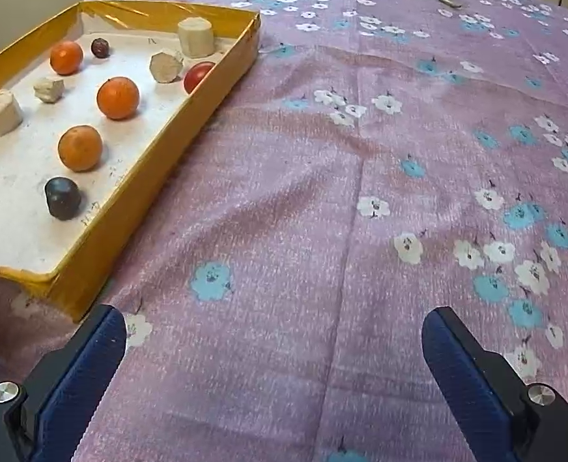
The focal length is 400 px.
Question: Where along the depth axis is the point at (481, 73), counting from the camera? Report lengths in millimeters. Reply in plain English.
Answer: Approximately 353 millimeters.

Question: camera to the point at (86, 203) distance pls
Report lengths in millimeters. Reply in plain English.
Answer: Around 233 millimeters.

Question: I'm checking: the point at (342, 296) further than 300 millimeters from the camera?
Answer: No.

